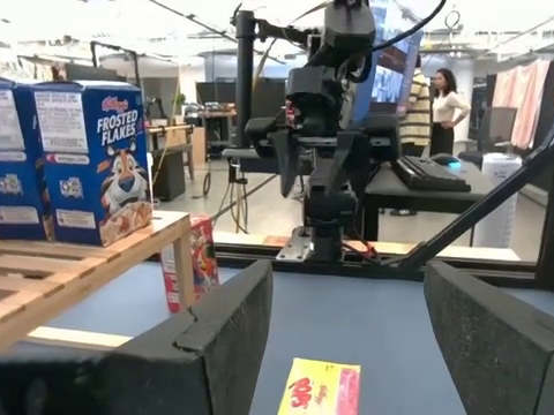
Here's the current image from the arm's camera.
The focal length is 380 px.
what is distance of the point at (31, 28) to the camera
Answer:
Somewhere near 4767 millimetres.
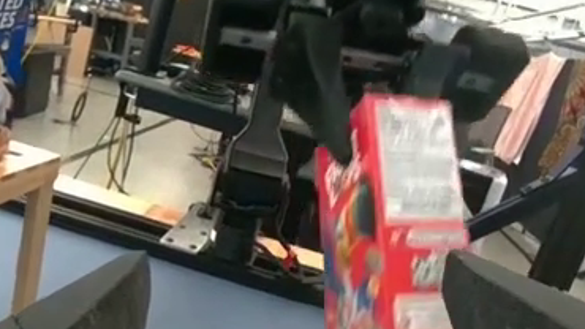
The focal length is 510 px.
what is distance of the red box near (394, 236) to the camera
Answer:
Somewhere near 212 millimetres.
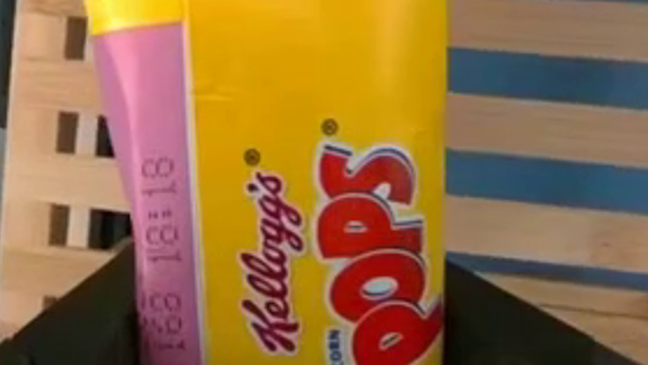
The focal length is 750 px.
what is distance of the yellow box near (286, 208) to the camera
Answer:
Somewhere near 79 millimetres.
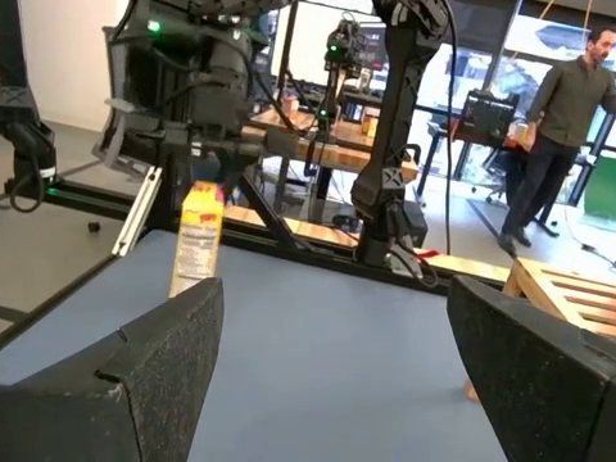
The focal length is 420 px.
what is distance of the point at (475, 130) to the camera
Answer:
Somewhere near 3896 millimetres.
